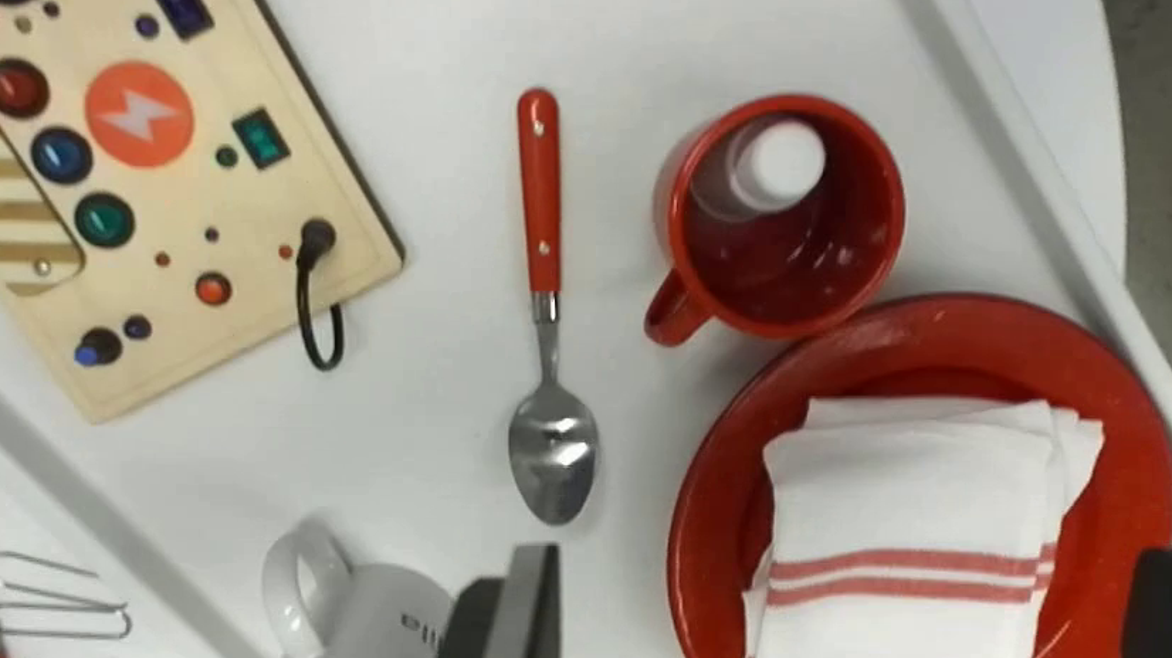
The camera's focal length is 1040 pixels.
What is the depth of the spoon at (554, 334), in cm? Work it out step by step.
Real size ≈ 19.1 cm
Endpoints: (554, 97), (554, 526)
Size in the image = 526 - 97 = 429 px
Depth = focal length · real size / size in the image = 1040 · 19.1 / 429 = 46.3 cm
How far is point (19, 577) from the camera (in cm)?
48.6
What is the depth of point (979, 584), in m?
0.49
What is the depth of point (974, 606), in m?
0.49
